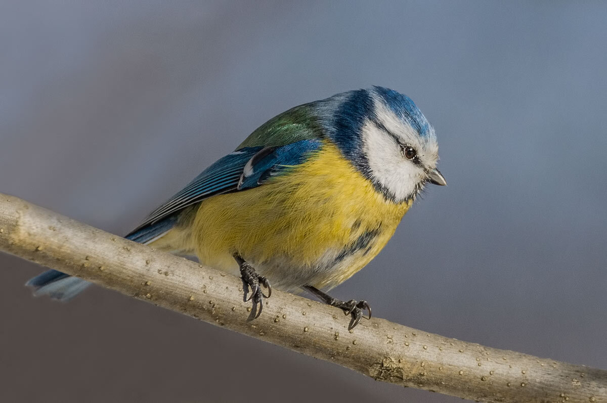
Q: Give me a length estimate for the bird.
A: 10.3 cm.
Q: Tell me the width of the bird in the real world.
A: 5.4 cm.
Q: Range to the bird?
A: 20.8 cm.
